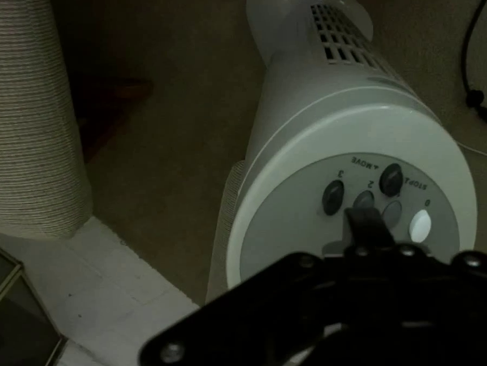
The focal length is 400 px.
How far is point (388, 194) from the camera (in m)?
0.212
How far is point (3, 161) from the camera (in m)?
0.469
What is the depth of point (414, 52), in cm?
90.4
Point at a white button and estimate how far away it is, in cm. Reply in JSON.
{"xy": [420, 225], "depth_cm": 21.9}
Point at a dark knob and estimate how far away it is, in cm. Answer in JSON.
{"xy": [391, 176], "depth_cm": 20.8}
